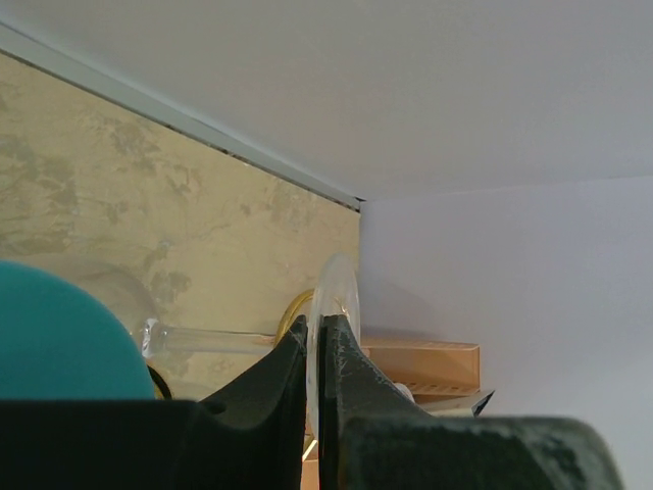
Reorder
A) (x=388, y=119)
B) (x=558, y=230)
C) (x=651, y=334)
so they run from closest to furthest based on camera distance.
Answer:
(x=388, y=119) < (x=651, y=334) < (x=558, y=230)

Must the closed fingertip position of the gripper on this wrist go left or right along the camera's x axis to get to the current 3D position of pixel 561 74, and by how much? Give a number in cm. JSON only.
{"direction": "right", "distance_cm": 24.3}

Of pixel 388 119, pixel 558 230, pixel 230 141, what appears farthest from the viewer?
pixel 558 230

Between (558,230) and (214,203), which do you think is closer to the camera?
(214,203)

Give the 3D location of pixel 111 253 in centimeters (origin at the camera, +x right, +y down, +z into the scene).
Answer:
(-22.5, 0.9, 47.1)

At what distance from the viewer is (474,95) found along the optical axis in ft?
1.632

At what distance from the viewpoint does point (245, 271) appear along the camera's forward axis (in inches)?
25.90

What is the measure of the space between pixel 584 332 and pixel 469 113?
1.746ft

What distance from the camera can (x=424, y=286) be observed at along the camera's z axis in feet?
3.246

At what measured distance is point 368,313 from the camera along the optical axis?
105.0cm

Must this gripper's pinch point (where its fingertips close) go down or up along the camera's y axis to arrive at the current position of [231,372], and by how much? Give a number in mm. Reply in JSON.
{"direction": "down", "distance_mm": 153}

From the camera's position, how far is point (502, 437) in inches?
1.24

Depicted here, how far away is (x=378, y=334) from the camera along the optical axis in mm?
1031

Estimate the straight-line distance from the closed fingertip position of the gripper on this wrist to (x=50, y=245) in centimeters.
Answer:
37.1

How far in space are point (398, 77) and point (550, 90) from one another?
17.4cm

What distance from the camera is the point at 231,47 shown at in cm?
41.9

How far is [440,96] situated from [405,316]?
1.980 ft

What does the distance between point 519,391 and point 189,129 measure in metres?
0.776

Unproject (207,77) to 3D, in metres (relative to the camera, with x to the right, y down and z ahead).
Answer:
(-0.128, -0.182, 0.481)

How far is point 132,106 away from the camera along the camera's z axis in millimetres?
501

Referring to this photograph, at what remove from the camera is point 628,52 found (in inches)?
15.55

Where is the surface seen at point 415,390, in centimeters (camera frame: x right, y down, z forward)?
(16.9, 27.5, 81.7)

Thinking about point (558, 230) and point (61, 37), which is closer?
point (61, 37)

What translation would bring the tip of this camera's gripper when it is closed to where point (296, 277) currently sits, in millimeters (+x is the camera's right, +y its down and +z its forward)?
(-52, 31, 633)

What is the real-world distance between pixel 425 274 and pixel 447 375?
0.242 metres

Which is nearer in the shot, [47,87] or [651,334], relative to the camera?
[47,87]

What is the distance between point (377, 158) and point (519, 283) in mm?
415
